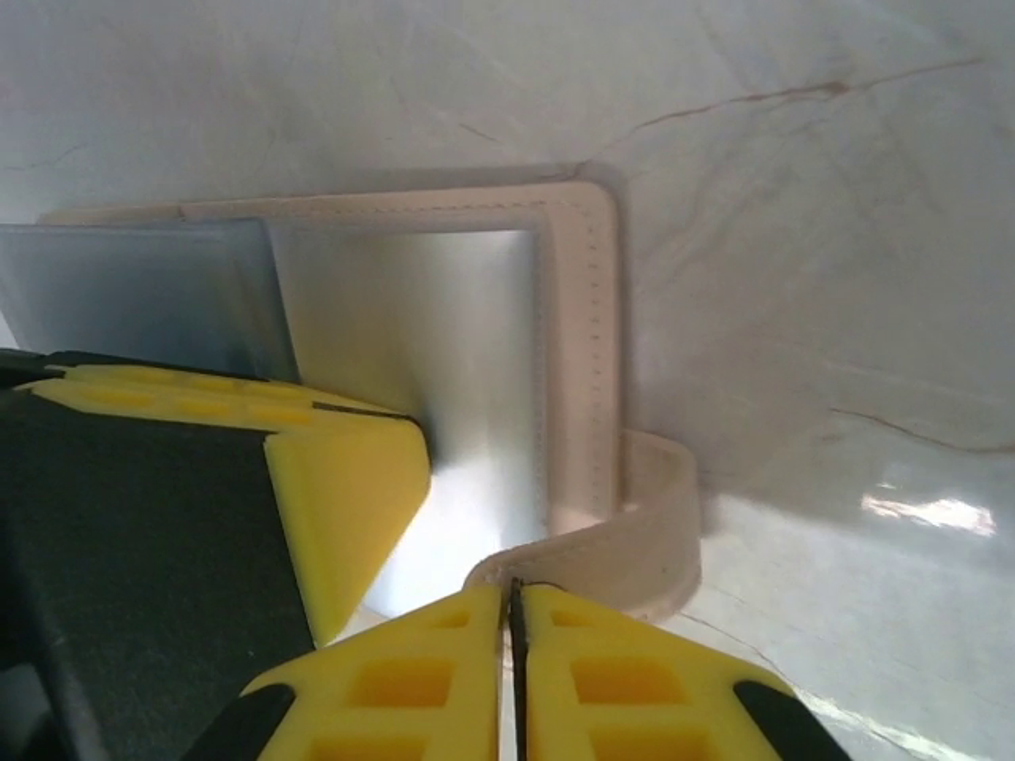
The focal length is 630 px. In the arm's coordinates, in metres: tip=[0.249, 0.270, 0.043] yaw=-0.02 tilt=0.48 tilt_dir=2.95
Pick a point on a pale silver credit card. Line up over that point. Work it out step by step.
Pale silver credit card: pixel (460, 319)
Where the gripper would land: (580, 518)
Offset right in the image ~ -0.025 m
Offset up in the image ~ 0.035 m
Image right, in the arm's axes = (cos(yaw), sin(yaw)) = (cos(-0.02), sin(-0.02)) = (1.000, -0.020)
Image up, in the arm's axes = (-sin(yaw), cos(yaw)) = (0.020, 1.000)
Move = offset right * image right + offset up * image up = -0.025 * (1.000, -0.020) + 0.035 * (0.020, 1.000) = (-0.024, 0.036) m
Goal = tip + move = (0.249, 0.270) + (-0.024, 0.036) = (0.225, 0.306) m
Length of the move = sqrt((-0.024)**2 + 0.036**2) = 0.043 m
Lined up already (within 0.02 m)? 0.043 >= 0.02, so no
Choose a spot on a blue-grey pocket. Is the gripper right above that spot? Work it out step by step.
Blue-grey pocket: pixel (141, 294)
Where the gripper would land: (580, 518)
Offset right in the image ~ -0.110 m
Offset up in the image ~ 0.033 m
Image right, in the arm's axes = (cos(yaw), sin(yaw)) = (cos(-0.02), sin(-0.02)) = (1.000, -0.020)
Image up, in the arm's axes = (-sin(yaw), cos(yaw)) = (0.020, 1.000)
Move = offset right * image right + offset up * image up = -0.110 * (1.000, -0.020) + 0.033 * (0.020, 1.000) = (-0.109, 0.035) m
Goal = tip + move = (0.249, 0.270) + (-0.109, 0.035) = (0.140, 0.305) m
Length of the move = sqrt((-0.109)**2 + 0.035**2) = 0.114 m
Lined up (within 0.02 m)? 0.114 >= 0.02, so no
